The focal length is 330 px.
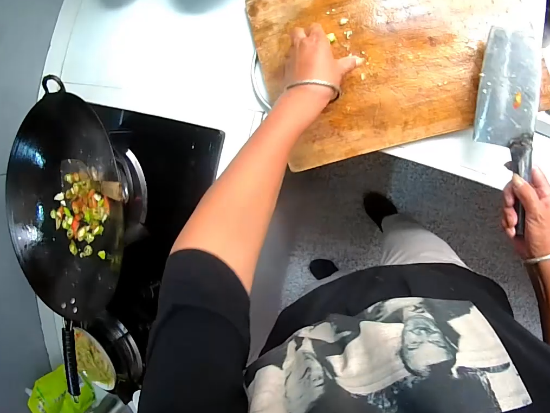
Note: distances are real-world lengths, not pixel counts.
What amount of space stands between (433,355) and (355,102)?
1.191ft

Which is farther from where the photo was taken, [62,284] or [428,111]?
[62,284]

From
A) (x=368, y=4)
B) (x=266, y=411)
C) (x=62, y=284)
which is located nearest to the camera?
(x=266, y=411)

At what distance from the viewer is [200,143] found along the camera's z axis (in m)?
0.561

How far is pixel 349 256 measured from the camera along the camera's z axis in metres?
1.338

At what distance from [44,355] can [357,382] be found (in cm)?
100.9

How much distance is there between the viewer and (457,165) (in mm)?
435

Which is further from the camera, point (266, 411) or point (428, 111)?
point (428, 111)

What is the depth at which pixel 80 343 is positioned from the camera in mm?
613

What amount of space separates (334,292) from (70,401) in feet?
2.976

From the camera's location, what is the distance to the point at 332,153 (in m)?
0.479

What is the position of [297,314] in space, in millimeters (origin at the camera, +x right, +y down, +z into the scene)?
(24, 124, 368)

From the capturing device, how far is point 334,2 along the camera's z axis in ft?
1.439

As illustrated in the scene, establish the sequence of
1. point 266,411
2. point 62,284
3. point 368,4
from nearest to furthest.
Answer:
point 266,411, point 368,4, point 62,284

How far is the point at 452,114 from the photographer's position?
0.415 meters

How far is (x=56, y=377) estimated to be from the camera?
733mm

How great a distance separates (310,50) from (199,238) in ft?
0.818

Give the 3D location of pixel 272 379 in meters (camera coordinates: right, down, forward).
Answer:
(-0.006, 0.130, 0.230)

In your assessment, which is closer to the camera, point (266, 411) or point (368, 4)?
point (266, 411)

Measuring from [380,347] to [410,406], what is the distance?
56 millimetres

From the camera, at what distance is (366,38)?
0.431 metres

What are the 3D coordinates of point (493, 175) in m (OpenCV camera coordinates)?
(0.322, -0.049, 0.417)

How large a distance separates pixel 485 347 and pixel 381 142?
331 mm
